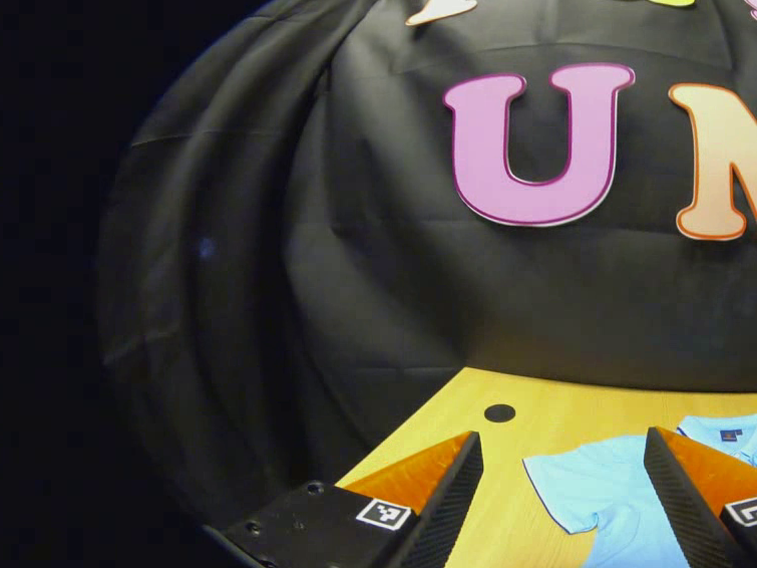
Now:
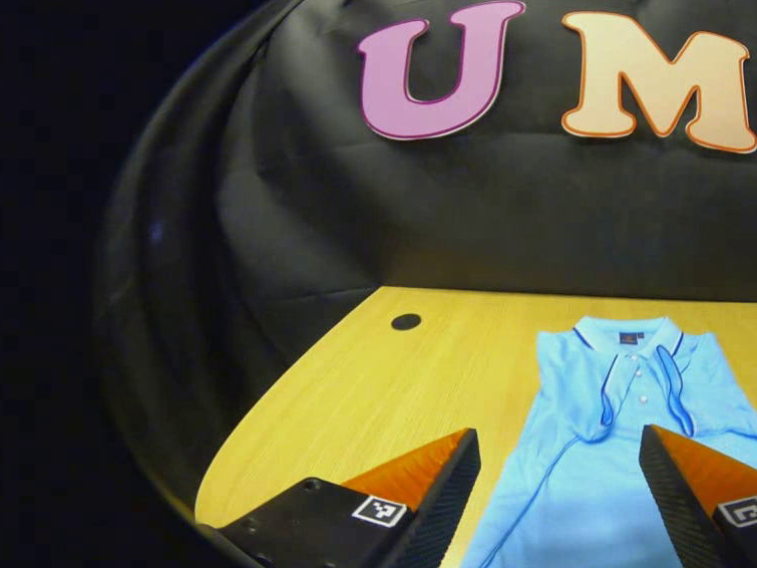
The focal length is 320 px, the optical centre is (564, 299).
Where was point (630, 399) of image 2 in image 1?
hidden
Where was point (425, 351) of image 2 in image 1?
[525, 447]
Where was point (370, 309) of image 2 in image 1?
[458, 393]
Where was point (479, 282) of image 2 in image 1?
[574, 373]
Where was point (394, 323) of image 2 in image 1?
[487, 413]
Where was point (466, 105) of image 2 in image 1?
[578, 193]
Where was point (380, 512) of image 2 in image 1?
on the gripper
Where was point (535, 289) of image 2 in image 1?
[631, 382]
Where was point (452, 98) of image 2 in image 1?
[561, 183]
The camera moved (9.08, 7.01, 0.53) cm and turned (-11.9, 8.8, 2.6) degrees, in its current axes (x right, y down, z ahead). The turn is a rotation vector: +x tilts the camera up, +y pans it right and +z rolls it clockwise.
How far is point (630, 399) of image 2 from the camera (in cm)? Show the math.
Match in image 1: hidden, so can't triangulate
Estimated depth ≈ 34.3 cm
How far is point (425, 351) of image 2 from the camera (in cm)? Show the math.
Match in image 1: (525, 447)
Lens distortion: too large to triangulate
Estimated depth ≈ 42.5 cm
